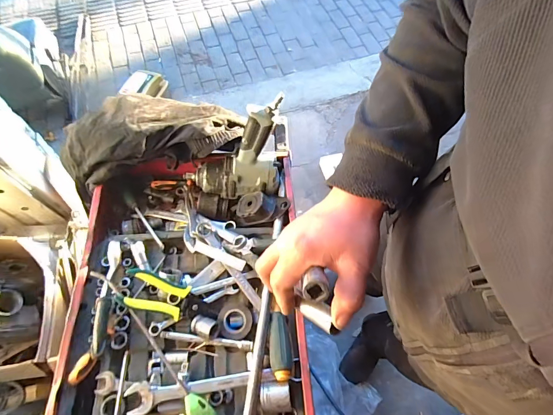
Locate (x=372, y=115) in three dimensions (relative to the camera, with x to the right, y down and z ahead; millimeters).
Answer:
(104, -99, 360)

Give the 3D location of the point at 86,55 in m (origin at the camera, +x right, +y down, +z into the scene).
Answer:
(-1.154, -0.921, 2.017)

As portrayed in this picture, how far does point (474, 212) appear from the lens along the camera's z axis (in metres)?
0.21

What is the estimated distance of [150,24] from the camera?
216.6 cm

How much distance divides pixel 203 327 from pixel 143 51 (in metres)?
2.02

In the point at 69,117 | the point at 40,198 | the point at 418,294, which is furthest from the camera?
the point at 69,117

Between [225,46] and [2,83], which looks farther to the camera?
[225,46]

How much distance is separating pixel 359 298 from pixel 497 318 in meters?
0.11

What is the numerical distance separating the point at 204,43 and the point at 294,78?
0.66 m

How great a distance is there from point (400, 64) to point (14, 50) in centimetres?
163.2

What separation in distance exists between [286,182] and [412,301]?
0.35m

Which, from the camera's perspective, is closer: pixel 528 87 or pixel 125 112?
pixel 528 87

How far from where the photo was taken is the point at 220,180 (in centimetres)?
64.0

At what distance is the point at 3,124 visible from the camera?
3.884 ft

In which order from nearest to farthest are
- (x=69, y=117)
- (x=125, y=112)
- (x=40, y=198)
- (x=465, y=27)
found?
1. (x=465, y=27)
2. (x=125, y=112)
3. (x=40, y=198)
4. (x=69, y=117)

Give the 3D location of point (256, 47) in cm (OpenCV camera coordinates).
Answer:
(-13.3, -104.0, 216.5)

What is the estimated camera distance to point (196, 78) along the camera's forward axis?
198.5 cm

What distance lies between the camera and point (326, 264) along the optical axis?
332 millimetres

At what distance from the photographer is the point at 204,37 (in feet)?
7.11

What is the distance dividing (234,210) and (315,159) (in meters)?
0.98

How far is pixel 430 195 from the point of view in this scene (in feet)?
1.15

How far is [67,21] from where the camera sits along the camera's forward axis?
2.18 m

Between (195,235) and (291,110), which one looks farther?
(291,110)
